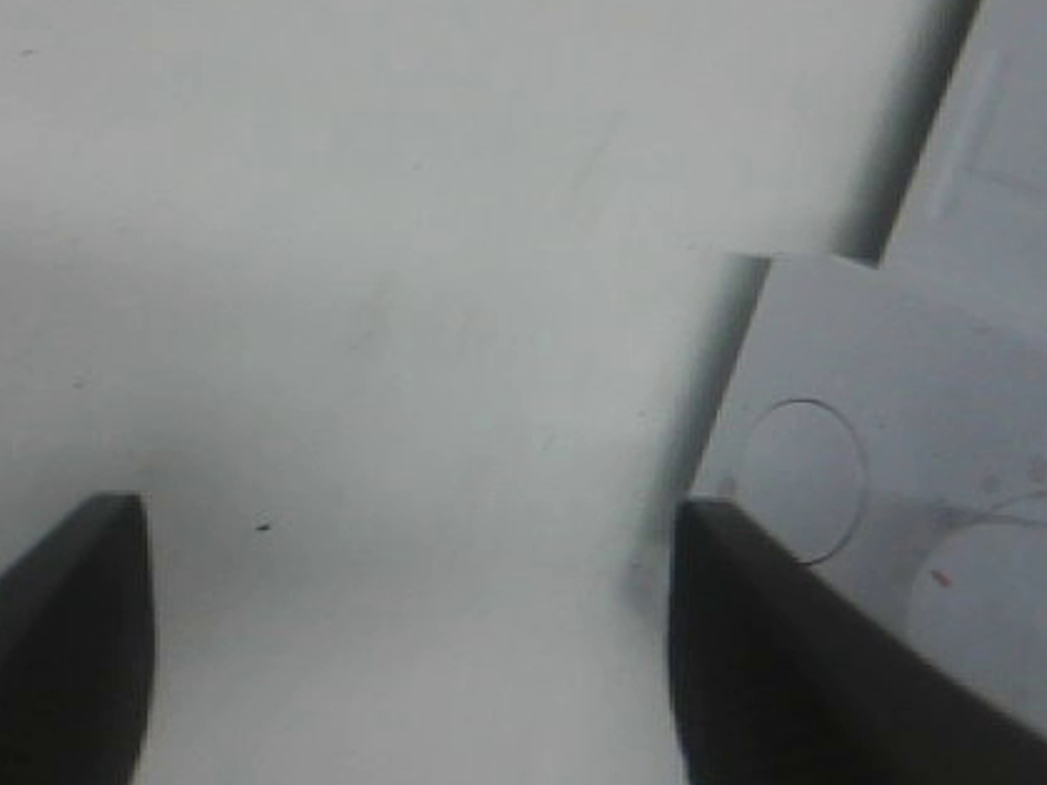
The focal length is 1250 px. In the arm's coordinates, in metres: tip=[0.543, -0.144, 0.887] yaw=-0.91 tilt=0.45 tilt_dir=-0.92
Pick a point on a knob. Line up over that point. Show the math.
Knob: pixel (1038, 626)
Going straight down, the gripper lands at: (105, 214)
Gap right in the picture ≈ 0.130 m
Gap up in the picture ≈ -0.062 m
Picture right, in the arm's axes = (cos(yaw), sin(yaw)) = (cos(-0.91), sin(-0.91)) = (0.614, -0.790)
Picture up, in the arm's axes = (-sin(yaw), cos(yaw)) = (0.790, 0.614)
Move = gap right · picture right + gap up · picture up = 0.130 · (0.614, -0.790) + (-0.062) · (0.790, 0.614) = (0.031, -0.141) m
New position = tip + move = (0.543, -0.144) + (0.031, -0.141) = (0.574, -0.285) m
Distance to move = √(0.031² + (-0.141)²) = 0.144 m
Already lined up (within 0.02 m)? 0.144 ≥ 0.02, so no
